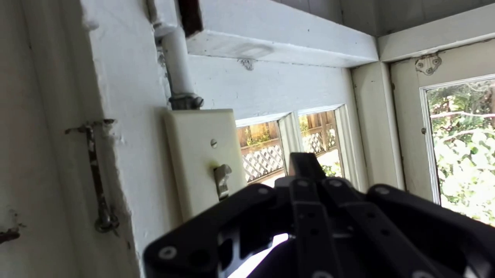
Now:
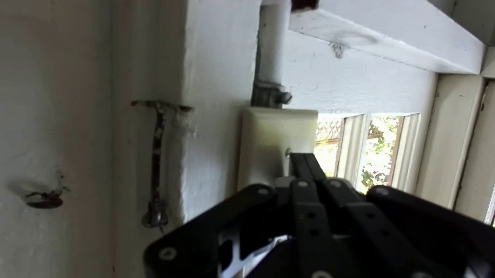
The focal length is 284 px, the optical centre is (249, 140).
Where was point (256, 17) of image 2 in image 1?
[153, 43]
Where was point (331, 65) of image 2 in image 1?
[244, 77]
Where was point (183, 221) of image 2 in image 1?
[131, 216]
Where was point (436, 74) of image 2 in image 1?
[347, 69]
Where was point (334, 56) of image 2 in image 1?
[245, 69]
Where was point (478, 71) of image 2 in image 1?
[377, 58]
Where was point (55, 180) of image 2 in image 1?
[10, 219]
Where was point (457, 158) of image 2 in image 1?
[389, 133]
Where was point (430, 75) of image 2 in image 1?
[342, 71]
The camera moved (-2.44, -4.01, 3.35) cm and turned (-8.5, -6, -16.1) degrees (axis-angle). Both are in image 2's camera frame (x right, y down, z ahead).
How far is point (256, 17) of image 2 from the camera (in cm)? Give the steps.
Same point in image 1: (153, 43)
Lens distortion: small
Corrected for the turn = (153, 43) rotated by (8.5, 6, 16.1) degrees = (217, -24)
Disparity in y = -24 - 17 = -41 px
Pixels from centre = -24 - 140 = -164 px
Depth = (focal length * move down - pixels from centre * move ahead) / disparity = (284 * (-4.01) - (-164) * 3.35) / (-41) = (-1138.84 - (-549.4)) / (-41) = -589.44 / (-41) = 14.4 cm
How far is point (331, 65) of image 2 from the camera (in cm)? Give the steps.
Same point in image 1: (244, 77)
Lens distortion: small
Corrected for the turn = (244, 77) rotated by (8.5, 6, 16.1) degrees = (299, 36)
Disparity in x = 299 - 331 = -32 px
Pixels from centre = 299 - 249 = 50 px
Depth = (focal length * move right - pixels from centre * move ahead) / disparity = (284 * (-2.44) - 50 * 3.35) / (-32) = (-692.96 - 167.5) / (-32) = -860.46 / (-32) = 26.9 cm
